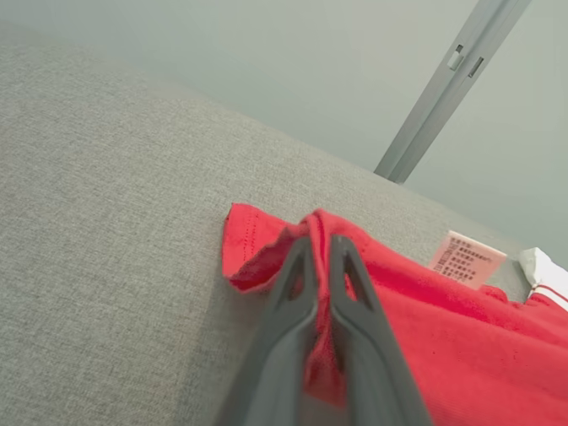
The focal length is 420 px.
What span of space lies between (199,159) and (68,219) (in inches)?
4.54

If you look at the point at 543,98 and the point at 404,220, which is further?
the point at 543,98

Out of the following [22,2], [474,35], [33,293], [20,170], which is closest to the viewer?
[33,293]

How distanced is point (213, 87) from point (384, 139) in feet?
1.04

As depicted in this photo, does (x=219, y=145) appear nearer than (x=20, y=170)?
No

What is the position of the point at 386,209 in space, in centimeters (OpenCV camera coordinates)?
(9.6, -0.3, 37.7)

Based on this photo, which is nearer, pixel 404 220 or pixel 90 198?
pixel 90 198

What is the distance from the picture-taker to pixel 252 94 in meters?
0.73

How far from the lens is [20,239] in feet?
0.67

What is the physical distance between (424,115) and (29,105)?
0.61m

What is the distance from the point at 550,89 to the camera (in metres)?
0.67

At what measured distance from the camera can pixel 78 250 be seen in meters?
0.21

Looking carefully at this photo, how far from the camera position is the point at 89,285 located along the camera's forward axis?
7.78 inches

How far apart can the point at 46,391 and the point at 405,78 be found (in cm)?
67.2

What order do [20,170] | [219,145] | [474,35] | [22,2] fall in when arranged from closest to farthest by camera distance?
[20,170] → [219,145] → [474,35] → [22,2]

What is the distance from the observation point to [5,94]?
0.953 feet

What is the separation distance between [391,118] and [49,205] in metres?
0.61

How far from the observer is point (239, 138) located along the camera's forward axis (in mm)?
375

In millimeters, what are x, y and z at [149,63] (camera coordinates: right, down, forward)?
(-229, -256, 722)

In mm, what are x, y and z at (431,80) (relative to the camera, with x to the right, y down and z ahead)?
(249, -223, 681)

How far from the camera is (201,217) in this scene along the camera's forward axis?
26.4 centimetres

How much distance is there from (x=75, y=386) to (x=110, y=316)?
3.4 centimetres

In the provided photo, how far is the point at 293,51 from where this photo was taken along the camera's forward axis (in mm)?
682
